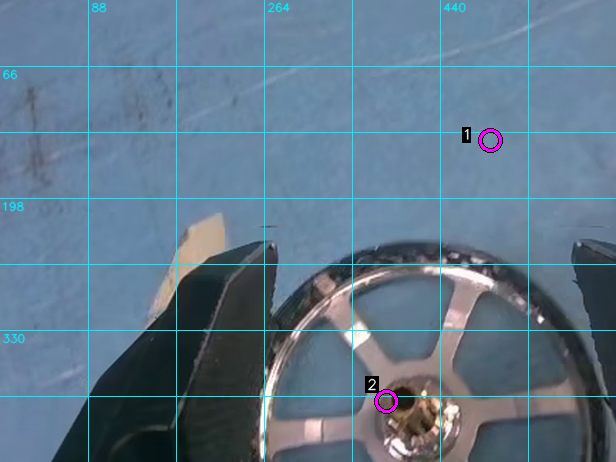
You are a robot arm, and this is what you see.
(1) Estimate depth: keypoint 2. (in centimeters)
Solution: 14.9 cm
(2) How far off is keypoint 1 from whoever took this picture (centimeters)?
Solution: 19.4 cm
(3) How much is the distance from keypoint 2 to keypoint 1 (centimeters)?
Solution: 10.0 cm
